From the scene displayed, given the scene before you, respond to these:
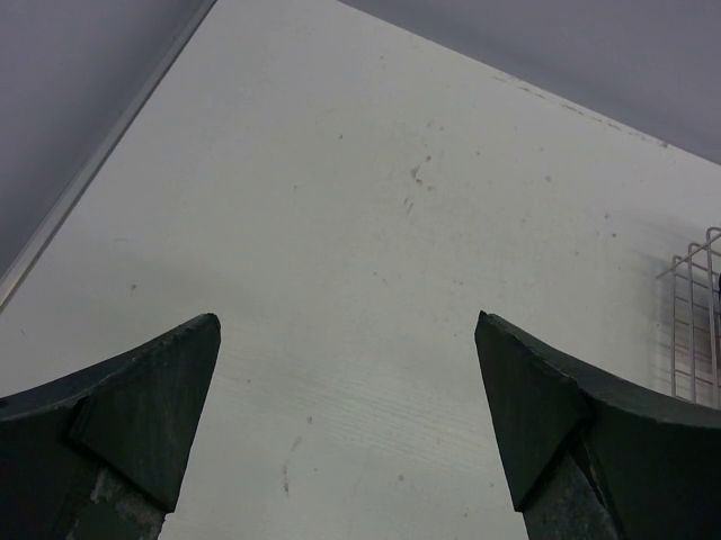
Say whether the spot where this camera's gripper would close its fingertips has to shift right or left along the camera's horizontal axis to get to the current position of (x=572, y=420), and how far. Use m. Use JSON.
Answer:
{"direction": "right", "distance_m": 0.046}

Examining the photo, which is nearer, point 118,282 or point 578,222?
point 118,282

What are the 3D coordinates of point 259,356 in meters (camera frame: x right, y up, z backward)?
(-0.095, -0.073, -0.387)

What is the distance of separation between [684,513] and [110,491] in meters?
0.10

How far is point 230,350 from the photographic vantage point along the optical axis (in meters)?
0.38

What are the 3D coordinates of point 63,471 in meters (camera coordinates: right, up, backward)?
(-0.052, -0.034, -0.075)

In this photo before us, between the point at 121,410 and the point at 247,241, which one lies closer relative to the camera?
the point at 121,410

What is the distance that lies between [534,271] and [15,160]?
20.27 inches

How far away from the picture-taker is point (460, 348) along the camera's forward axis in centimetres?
43.7

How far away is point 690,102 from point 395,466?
0.65 m

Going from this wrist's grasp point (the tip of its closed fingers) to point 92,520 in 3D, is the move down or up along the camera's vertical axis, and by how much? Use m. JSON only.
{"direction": "down", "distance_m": 0.023}

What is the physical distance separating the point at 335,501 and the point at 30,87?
42.6 centimetres

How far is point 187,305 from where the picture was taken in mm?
389

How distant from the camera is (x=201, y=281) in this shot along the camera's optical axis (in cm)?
40.0

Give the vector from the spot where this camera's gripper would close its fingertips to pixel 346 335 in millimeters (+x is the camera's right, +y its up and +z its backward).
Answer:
(-12, -34, -266)

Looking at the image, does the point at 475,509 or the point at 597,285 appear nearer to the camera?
the point at 475,509

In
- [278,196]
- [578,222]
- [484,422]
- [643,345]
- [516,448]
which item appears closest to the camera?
[516,448]

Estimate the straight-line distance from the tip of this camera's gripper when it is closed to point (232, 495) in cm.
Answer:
26.3

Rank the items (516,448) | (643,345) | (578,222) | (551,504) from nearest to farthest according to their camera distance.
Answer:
1. (551,504)
2. (516,448)
3. (643,345)
4. (578,222)

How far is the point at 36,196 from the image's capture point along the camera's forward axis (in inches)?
15.60

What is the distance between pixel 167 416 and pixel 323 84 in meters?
0.49

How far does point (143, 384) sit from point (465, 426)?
35.8 centimetres

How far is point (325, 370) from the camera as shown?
1.300ft

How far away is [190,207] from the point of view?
16.78 inches

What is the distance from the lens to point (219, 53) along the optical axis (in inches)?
20.07

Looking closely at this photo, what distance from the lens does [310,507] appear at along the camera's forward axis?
0.35 meters

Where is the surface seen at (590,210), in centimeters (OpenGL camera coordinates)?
(28.4, 8.0, -55.6)
